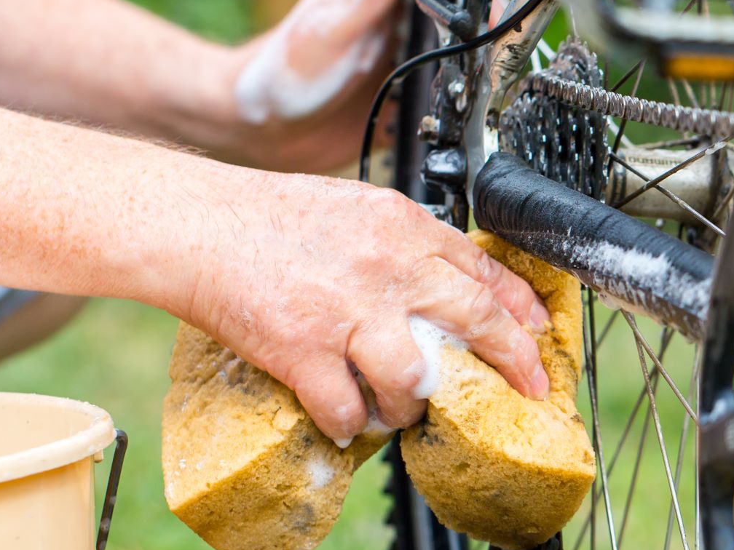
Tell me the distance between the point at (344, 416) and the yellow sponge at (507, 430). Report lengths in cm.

Estimated: 6.8 cm.

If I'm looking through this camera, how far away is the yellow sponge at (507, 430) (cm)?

Depth: 87.1 cm.

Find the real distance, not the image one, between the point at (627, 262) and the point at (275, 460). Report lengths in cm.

About 17.3 cm apart.

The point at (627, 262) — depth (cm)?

Looks like 83.0 cm.

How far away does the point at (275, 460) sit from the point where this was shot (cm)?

That's 88.6 cm.

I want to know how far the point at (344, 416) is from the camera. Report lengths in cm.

Close to 88.0 cm.

